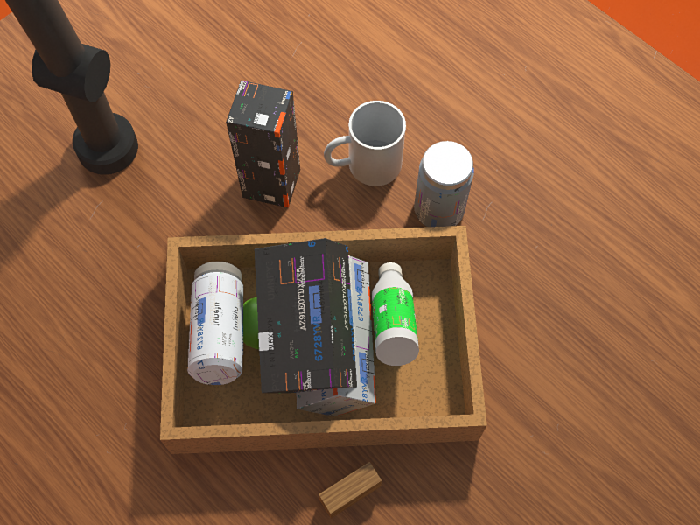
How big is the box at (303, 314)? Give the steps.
True size ≈ 17.3 cm
Edge pixels: (299, 241), (309, 391)
Size in the image = √((309 − 299)² + (391 − 241)²) = 150 px
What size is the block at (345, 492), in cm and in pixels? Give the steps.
True size ≈ 7.3 cm
Edge pixels: (323, 507), (376, 473)
Size in the image = √((376 − 323)² + (507 − 473)²) = 63 px
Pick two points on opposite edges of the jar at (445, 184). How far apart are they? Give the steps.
True size ≈ 6.6 cm
Edge pixels: (418, 181), (470, 188)
Size in the image = √((470 − 418)² + (188 − 181)²) = 52 px
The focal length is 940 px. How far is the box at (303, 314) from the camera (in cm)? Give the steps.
Distance from the camera = focal length × true size / size in the image = 940 × 17.3 / 150 = 108.4 cm
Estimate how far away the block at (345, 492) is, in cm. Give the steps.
Distance from the camera = focal length × true size / size in the image = 940 × 7.3 / 63 = 108.9 cm
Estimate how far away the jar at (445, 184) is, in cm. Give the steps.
Distance from the camera = focal length × true size / size in the image = 940 × 6.6 / 52 = 119.3 cm
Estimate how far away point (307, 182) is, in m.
1.313
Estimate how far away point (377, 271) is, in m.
1.254
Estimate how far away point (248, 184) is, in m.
1.259
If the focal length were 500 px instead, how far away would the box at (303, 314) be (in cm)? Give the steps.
Distance from the camera = focal length × true size / size in the image = 500 × 17.3 / 150 = 57.7 cm
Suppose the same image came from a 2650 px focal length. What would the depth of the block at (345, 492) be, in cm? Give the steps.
Distance from the camera = focal length × true size / size in the image = 2650 × 7.3 / 63 = 307.1 cm
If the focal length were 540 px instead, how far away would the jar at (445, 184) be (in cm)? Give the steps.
Distance from the camera = focal length × true size / size in the image = 540 × 6.6 / 52 = 68.5 cm
